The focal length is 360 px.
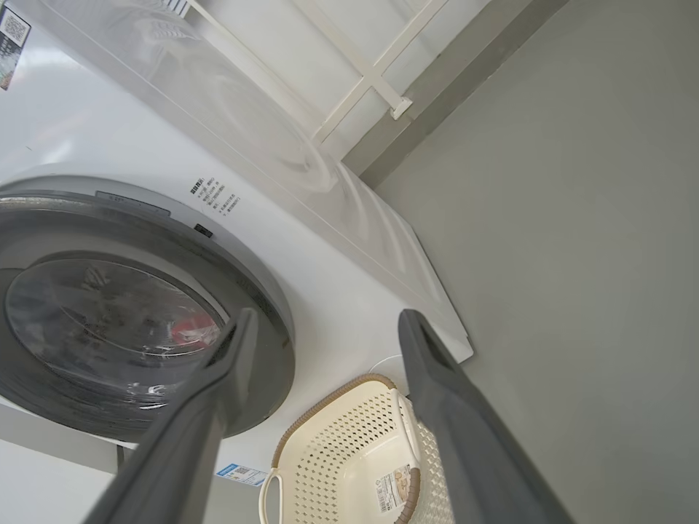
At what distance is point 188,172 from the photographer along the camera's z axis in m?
0.374

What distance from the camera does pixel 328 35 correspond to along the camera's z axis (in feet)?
3.815

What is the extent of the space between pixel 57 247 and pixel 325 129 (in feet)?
3.533

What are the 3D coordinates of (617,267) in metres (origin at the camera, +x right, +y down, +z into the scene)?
(0.385, 0.009, 0.543)

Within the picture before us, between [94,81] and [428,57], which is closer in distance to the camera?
[94,81]

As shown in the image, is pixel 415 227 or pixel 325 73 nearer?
pixel 415 227

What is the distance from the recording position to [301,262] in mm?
454

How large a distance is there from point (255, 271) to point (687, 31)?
893mm

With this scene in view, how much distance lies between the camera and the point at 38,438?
142.0 centimetres

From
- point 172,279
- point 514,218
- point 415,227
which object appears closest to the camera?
point 172,279

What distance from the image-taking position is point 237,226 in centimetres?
41.4

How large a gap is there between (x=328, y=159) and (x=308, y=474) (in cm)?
63.8

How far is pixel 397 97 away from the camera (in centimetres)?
129.6

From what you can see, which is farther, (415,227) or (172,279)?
(415,227)

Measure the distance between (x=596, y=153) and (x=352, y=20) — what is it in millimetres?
931

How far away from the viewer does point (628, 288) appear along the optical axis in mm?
513

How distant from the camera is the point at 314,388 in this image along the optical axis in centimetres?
60.1

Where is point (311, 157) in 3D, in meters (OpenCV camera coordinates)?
(-0.074, -0.195, 0.681)

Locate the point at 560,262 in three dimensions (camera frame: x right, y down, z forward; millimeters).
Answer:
(344, 2, 617)

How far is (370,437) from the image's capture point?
650 mm

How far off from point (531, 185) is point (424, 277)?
29.8cm

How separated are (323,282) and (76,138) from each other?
316 millimetres

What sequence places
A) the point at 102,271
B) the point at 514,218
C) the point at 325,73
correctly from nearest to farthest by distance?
the point at 102,271, the point at 514,218, the point at 325,73
